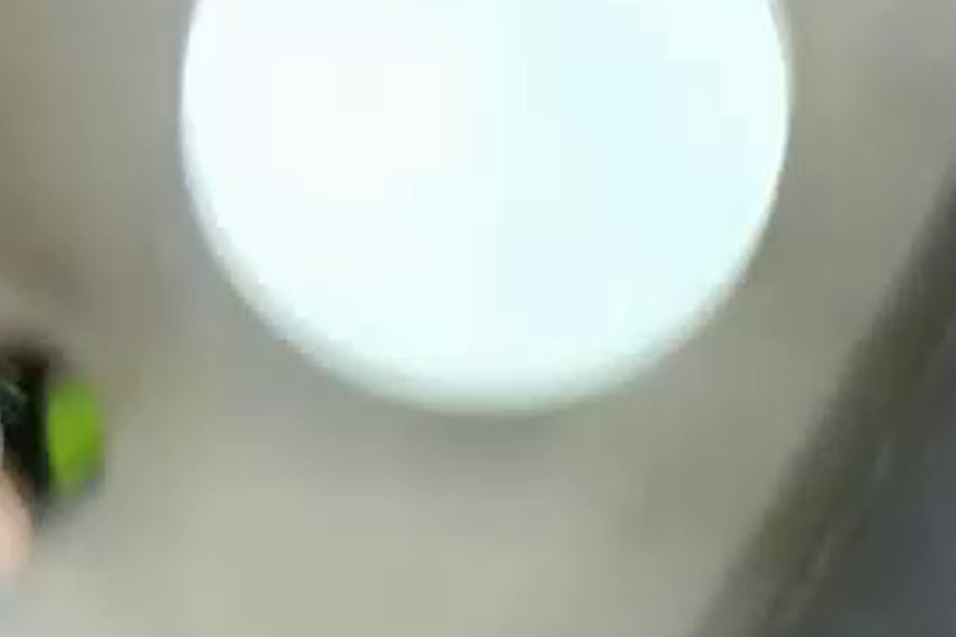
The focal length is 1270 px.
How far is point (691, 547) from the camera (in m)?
0.303
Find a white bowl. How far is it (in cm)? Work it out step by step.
Location: (485, 103)
Opposite edges: (183, 101), (786, 101)
Apparent span = 786 − 183 = 603 px
True span ≈ 11.3 cm
Depth = focal length × true span / apparent span = 1270 × 11.3 / 603 = 23.8 cm
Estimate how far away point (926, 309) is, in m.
0.278
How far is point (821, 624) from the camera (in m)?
0.302
